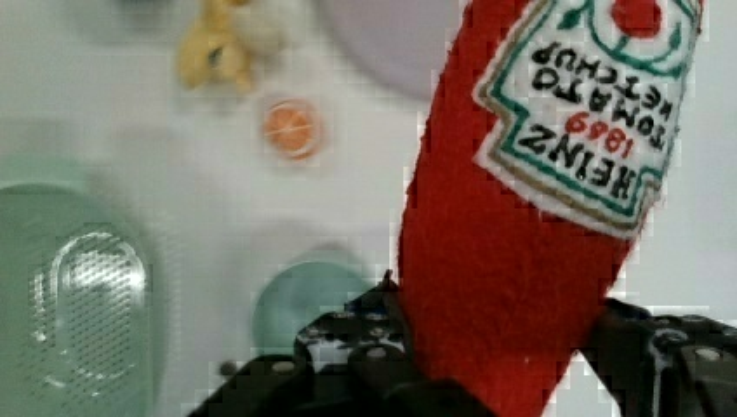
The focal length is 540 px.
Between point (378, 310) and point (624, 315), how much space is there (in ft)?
0.209

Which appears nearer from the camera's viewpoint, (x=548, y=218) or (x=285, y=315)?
(x=548, y=218)

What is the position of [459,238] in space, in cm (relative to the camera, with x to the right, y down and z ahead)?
(2.0, 0.9, 12.9)

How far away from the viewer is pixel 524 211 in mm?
124

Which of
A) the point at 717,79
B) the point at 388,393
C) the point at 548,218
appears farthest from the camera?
the point at 717,79

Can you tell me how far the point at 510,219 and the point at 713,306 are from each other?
474 millimetres

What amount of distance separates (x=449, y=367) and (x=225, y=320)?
16.68 inches

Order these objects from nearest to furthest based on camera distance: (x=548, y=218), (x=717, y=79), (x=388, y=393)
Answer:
(x=388, y=393) → (x=548, y=218) → (x=717, y=79)

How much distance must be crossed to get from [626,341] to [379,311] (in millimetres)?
61

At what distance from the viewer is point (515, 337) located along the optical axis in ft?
0.429

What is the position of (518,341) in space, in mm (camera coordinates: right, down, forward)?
(35, 34, 131)

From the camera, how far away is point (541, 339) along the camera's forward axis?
13.3 cm

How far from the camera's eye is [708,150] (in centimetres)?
50.1

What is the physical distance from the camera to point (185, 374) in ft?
1.682

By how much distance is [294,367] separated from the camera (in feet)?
0.333

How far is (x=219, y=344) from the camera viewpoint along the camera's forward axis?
0.513 meters

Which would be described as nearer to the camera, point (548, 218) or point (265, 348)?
point (548, 218)

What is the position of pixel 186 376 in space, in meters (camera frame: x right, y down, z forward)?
(-0.181, 0.165, 0.512)

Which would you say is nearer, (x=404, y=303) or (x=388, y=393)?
(x=388, y=393)

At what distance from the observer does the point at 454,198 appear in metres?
0.129

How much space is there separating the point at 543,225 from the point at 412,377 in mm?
49

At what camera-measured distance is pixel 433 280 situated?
0.434ft
